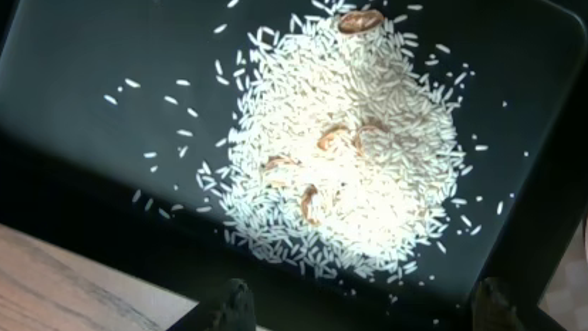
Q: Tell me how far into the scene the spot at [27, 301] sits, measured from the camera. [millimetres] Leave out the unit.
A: 252
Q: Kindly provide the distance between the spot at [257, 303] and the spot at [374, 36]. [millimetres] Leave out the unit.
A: 129
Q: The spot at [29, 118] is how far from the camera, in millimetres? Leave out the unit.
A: 232
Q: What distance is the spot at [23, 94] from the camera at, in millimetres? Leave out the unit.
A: 230
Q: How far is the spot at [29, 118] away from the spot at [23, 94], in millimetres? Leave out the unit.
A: 11
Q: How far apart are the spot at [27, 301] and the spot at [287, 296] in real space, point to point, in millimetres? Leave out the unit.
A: 132
